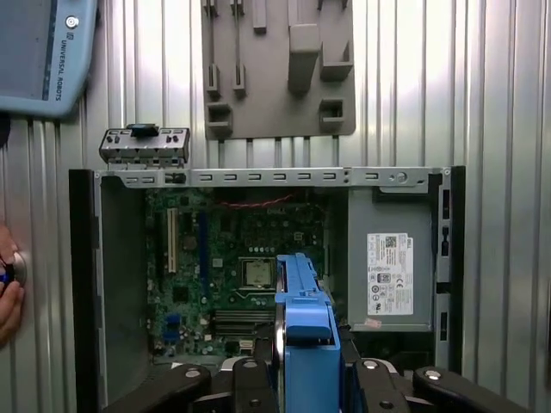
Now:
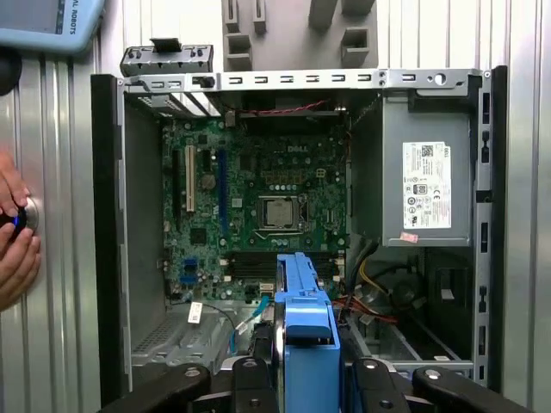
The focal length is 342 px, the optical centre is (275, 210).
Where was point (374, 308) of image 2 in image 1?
hidden
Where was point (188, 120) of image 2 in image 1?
hidden
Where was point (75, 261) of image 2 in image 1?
[62, 313]
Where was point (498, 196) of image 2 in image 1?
[457, 288]
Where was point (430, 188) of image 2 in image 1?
[394, 276]
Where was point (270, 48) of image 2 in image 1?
[250, 112]
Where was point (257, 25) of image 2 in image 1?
[237, 91]
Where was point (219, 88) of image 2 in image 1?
[189, 184]
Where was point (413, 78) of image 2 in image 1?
[376, 177]
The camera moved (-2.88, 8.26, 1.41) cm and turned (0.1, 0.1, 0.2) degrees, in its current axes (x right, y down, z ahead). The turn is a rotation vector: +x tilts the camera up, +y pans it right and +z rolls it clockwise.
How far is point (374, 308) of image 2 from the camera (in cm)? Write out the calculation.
In image 1: hidden, so can't triangulate
Estimated depth ~ 45.8 cm
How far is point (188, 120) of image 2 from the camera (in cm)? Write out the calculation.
In image 1: hidden, so can't triangulate
Estimated depth ~ 45.3 cm
